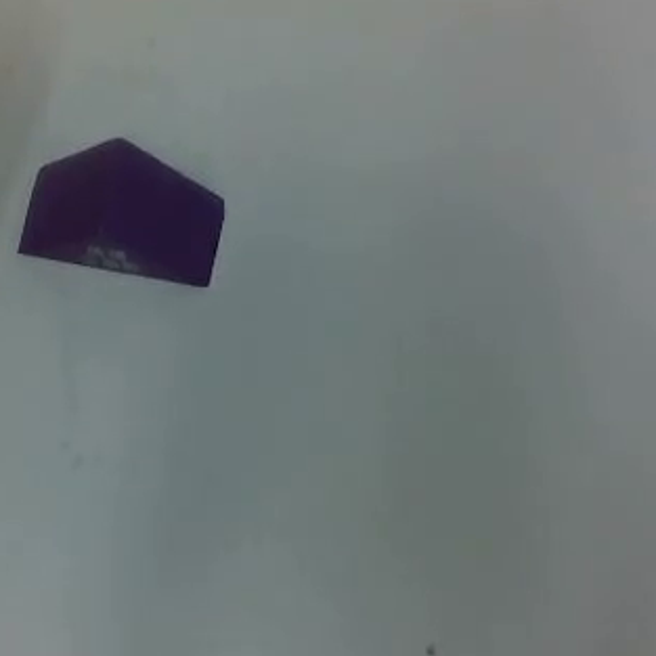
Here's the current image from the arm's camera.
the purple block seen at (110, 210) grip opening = 3.5 centimeters
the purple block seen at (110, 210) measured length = 5.7 centimeters
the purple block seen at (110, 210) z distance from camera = 35.7 centimeters
